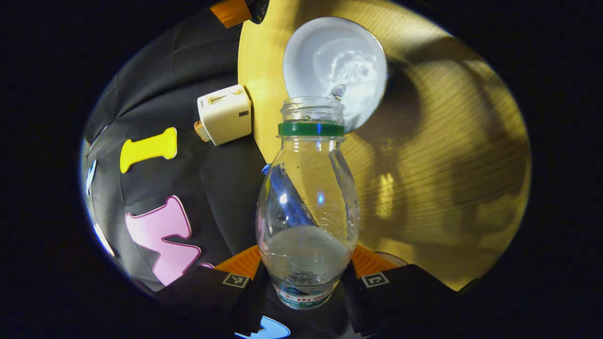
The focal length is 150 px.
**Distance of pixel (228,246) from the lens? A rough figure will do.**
About 14 inches.

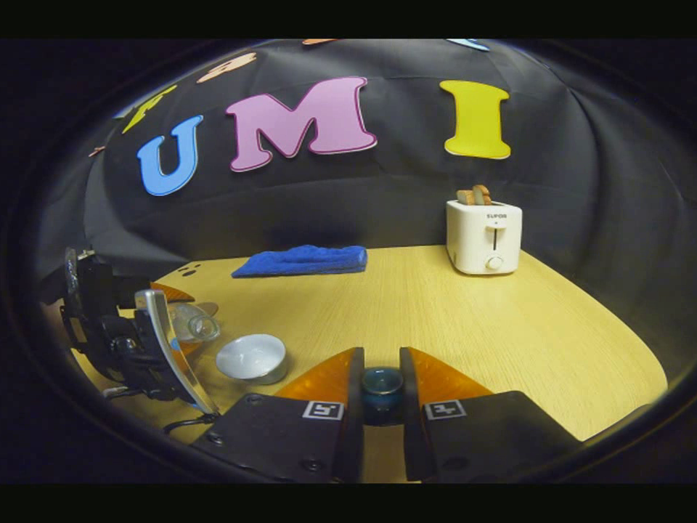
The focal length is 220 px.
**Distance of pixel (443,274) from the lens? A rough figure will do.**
About 15 inches.

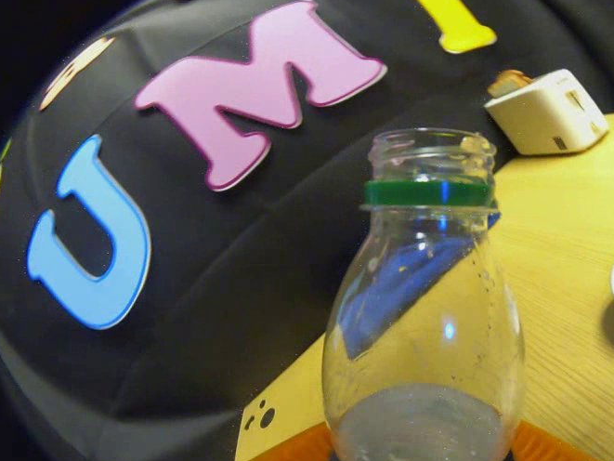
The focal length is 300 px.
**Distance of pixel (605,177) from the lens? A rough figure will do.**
About 10 inches.

